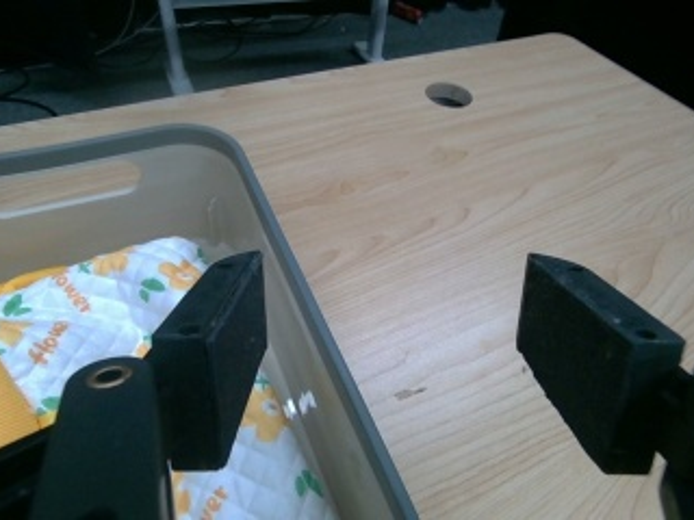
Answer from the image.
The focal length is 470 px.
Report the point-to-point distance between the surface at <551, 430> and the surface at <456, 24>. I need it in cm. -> 233.1
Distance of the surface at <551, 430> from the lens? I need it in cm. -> 26.1
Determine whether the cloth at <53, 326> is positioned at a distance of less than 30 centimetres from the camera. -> Yes
